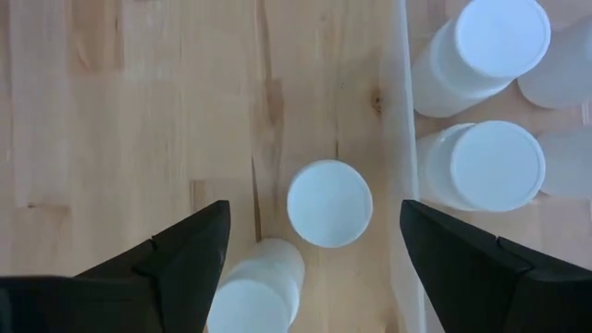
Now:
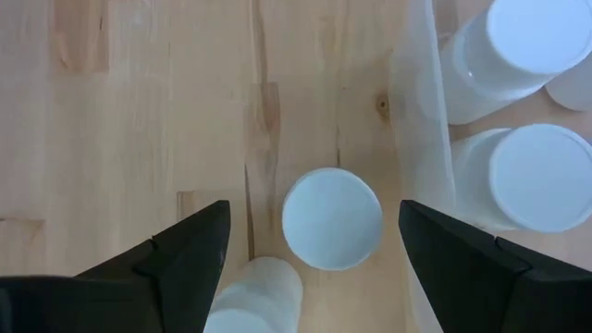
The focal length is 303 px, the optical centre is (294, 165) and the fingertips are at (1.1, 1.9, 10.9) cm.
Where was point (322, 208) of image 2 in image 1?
[321, 195]
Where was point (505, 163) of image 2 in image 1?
[465, 155]
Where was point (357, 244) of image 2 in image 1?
[351, 225]
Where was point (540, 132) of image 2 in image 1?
[494, 129]
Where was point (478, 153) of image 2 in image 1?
[446, 146]
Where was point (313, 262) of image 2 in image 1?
[313, 240]
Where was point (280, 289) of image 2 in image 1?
[285, 266]
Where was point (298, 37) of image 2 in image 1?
[299, 36]
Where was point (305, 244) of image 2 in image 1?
[307, 225]
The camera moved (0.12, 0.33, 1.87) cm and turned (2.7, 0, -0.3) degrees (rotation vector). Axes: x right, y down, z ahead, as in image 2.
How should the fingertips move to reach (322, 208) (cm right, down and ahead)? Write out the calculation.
In image 1: (321, 195)
Lens distortion: small
With the camera's turn undone = (321, 195) rotated by (-2.7, 0, 0.3) degrees = (321, 210)
Parallax in y = 210 − 208 = 2 px, too small to triangulate
Estimated depth ≈ 10.6 cm
Right of the camera = (x − centre x) × depth ÷ focal length = (322 − 294) × 10.6 ÷ 303 = 1.0 cm
Down from the camera = (y − centre y) × depth ÷ focal length = (208 − 165) × 10.6 ÷ 303 = 1.5 cm
Offset = (right, down, depth) − fingertips = (1.0, 1.5, 10.6) − (1.1, 1.9, 10.9) = (-0.1, -0.4, -0.3) cm
Between the fingers? yes
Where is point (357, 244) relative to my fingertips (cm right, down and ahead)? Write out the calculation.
In image 1: (351, 225)
Lens distortion: small
With the camera's turn undone = (351, 225) rotated by (-2.7, 0, 0.3) degrees = (351, 240)
Parallax in x = 351 − 357 = -6 px, too small to triangulate
Estimated depth ≈ 10.4 cm
Right of the camera = (x − centre x) × depth ÷ focal length = (357 − 294) × 10.4 ÷ 303 = 2.2 cm
Down from the camera = (y − centre y) × depth ÷ focal length = (244 − 165) × 10.4 ÷ 303 = 2.7 cm
Offset = (right, down, depth) − fingertips = (2.2, 2.7, 10.4) − (1.1, 1.9, 10.9) = (1.1, 0.8, -0.5) cm
Between the fingers? yes
